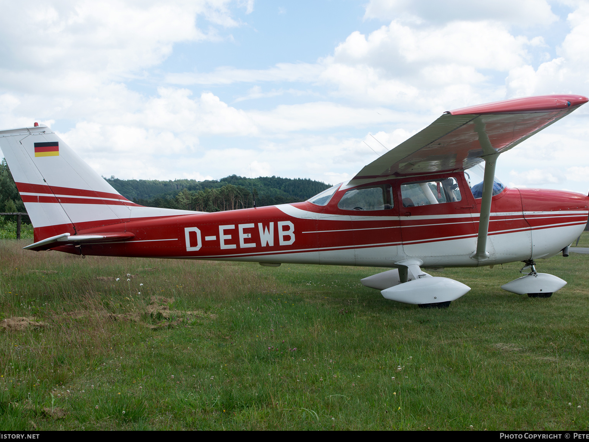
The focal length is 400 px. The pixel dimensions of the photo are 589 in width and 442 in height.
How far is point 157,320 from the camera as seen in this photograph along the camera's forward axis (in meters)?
5.78

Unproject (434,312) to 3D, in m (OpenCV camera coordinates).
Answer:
(2.21, 1.45, 6.20)

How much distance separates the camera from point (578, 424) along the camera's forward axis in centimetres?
267

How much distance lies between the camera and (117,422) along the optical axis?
2843mm

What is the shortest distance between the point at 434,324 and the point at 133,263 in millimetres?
9711

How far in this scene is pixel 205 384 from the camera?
11.4 feet

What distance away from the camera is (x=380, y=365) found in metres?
3.90

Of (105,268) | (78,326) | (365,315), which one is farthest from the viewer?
(105,268)

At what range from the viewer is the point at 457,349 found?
4.28 meters

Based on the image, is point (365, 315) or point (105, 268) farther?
point (105, 268)

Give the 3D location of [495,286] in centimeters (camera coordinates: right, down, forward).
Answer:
(462, 151, 899)

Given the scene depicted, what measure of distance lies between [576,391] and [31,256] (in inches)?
527

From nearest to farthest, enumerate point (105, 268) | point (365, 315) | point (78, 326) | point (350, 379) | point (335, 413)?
1. point (335, 413)
2. point (350, 379)
3. point (78, 326)
4. point (365, 315)
5. point (105, 268)

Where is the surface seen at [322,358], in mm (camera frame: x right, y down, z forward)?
(297, 1443, 4150)

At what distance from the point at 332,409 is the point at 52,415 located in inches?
80.3

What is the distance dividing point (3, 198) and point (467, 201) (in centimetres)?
3495

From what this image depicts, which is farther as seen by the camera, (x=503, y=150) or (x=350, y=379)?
(x=503, y=150)

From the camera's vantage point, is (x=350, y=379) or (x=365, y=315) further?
(x=365, y=315)

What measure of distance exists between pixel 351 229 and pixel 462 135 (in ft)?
8.04

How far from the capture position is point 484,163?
289 inches

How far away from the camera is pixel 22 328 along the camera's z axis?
516cm

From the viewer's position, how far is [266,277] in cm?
1082

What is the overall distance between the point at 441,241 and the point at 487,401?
425 centimetres
